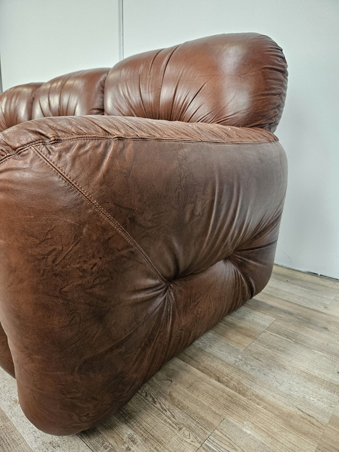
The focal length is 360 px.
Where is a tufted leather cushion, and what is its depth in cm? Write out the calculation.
Position in the image: (203, 82)
Opposite edges: (106, 88), (286, 79)
Span in pixels = sqrt((286 - 106)**2 + (88 - 79)**2) = 180 px
True span ~ 60.0 cm
Depth = focal length * true span / span in pixels = 360 * 60.0 / 180 = 120.0 cm
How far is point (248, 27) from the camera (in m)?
1.64
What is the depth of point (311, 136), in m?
1.56
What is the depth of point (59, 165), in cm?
58.9
